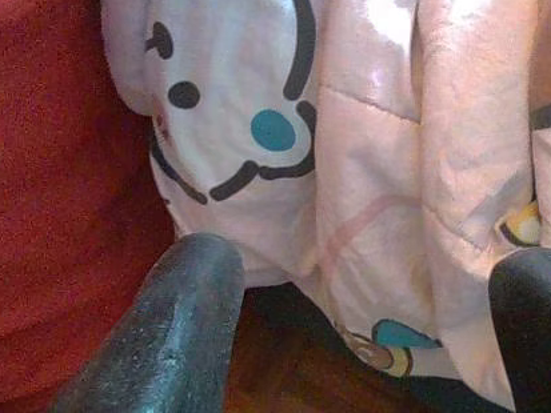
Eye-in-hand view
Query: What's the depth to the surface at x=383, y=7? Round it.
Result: The surface at x=383, y=7 sits about 26 cm away.
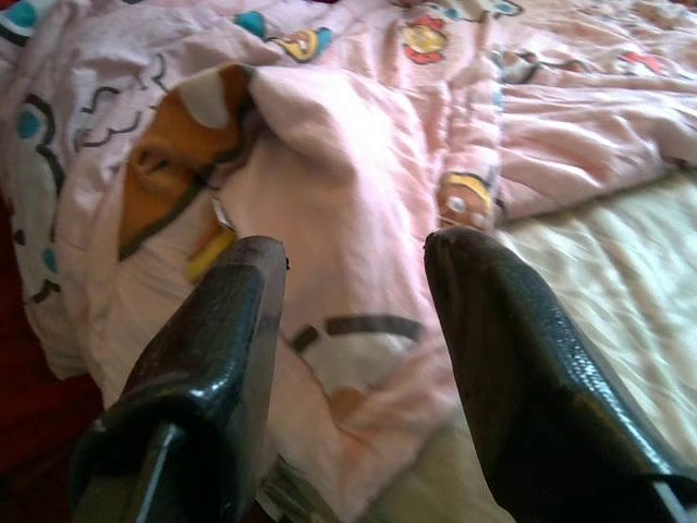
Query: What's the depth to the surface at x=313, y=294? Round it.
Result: The surface at x=313, y=294 sits about 23 cm away.
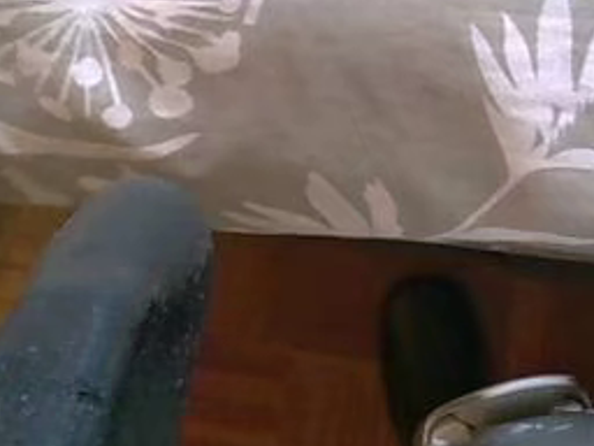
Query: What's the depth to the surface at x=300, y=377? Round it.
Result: The surface at x=300, y=377 sits about 69 cm away.
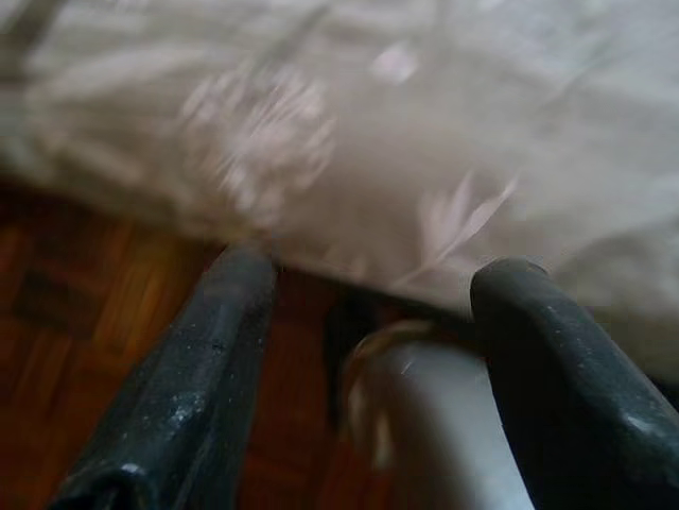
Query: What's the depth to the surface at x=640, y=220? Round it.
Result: The surface at x=640, y=220 sits about 22 cm away.
